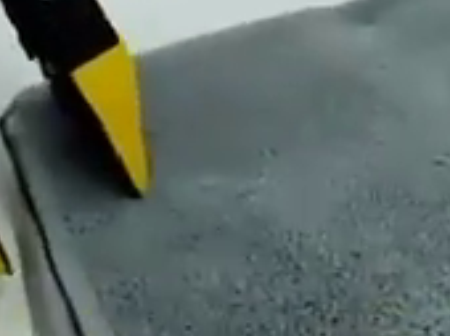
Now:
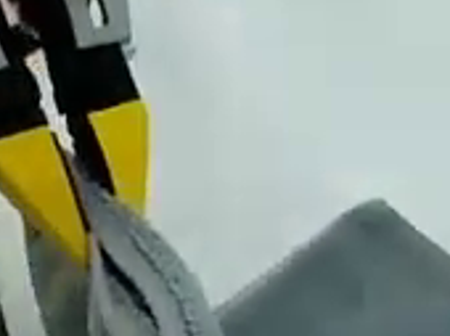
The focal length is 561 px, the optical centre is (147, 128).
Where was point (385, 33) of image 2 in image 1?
out of view
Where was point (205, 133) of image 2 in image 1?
out of view
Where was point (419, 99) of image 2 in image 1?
out of view
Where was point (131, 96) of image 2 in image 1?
moved
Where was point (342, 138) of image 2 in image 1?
out of view
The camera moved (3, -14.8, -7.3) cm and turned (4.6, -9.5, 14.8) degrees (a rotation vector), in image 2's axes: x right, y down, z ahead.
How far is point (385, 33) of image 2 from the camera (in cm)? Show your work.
In image 1: out of view, so can't triangulate
Depth by eye ≈ 45.9 cm
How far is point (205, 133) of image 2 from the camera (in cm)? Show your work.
In image 1: out of view, so can't triangulate
Depth by eye ≈ 46.0 cm
